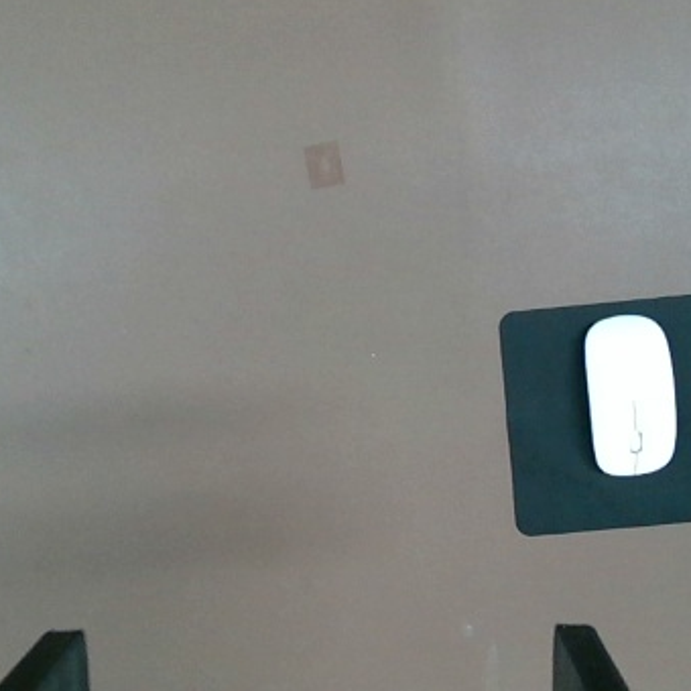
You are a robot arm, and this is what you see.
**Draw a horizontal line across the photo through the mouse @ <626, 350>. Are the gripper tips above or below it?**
below

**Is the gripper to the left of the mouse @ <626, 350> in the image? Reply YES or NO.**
YES

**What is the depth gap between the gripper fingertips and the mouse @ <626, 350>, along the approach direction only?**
around 37.8 cm

